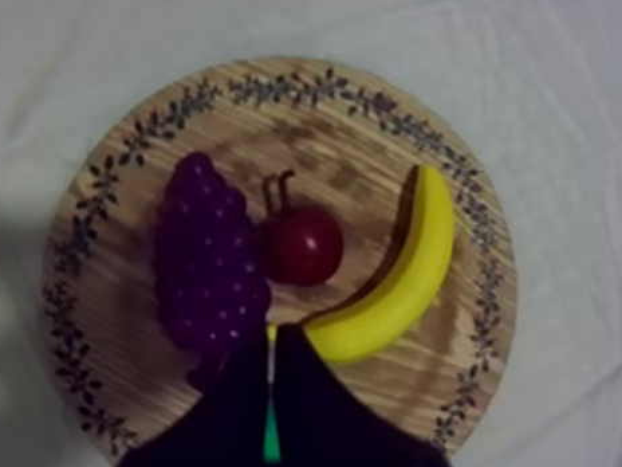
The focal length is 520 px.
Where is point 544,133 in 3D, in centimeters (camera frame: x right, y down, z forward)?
(19.8, -8.3, 39.9)

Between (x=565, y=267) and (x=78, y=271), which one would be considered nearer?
(x=78, y=271)

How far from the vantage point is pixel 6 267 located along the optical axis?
0.987 ft

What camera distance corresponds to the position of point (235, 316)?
0.935 feet

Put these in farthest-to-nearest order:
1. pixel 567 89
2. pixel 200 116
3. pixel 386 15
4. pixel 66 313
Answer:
pixel 567 89
pixel 386 15
pixel 200 116
pixel 66 313

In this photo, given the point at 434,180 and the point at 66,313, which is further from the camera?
the point at 434,180

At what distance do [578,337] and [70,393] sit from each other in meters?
0.39

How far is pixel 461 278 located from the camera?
36.0 cm

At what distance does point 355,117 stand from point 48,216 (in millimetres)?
218

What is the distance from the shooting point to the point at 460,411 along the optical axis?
349 mm

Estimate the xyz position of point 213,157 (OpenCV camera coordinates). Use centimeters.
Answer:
(-6.3, -5.0, 33.3)

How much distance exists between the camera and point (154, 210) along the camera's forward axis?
32.0 centimetres

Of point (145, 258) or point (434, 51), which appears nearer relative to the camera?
point (145, 258)

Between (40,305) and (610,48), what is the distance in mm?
546

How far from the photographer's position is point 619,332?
402mm

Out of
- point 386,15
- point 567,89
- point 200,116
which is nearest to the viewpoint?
point 200,116

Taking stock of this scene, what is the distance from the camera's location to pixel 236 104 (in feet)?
1.10

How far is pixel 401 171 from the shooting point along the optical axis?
358 millimetres

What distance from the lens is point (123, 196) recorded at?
315 millimetres

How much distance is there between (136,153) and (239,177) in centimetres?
7.0

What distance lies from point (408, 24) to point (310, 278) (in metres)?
0.22

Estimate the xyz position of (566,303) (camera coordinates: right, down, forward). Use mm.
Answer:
(212, 57, 390)

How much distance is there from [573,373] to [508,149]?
0.635 feet
